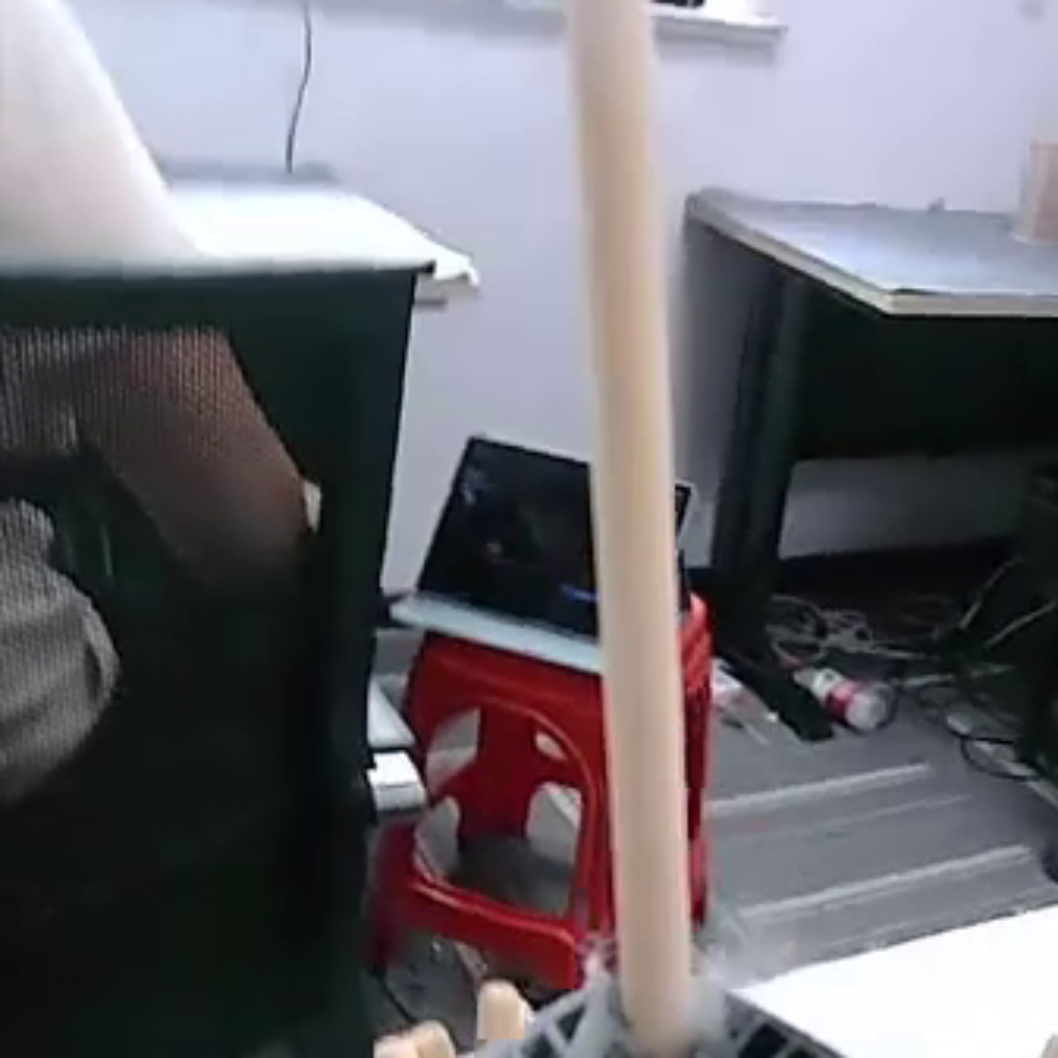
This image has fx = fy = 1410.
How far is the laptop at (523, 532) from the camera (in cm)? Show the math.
Physical size: about 20.4 cm
Opposite edges: (494, 649), (544, 454)
Apparent size = sqrt((544 - 494)^2 + (649 - 454)^2) = 201 px
Distance = focal length * physical size / apparent size = 1410 * 20.4 / 201 = 143.1 cm
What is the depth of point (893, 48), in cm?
222.4
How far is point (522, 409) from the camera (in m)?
2.100
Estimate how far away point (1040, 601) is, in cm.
230.0
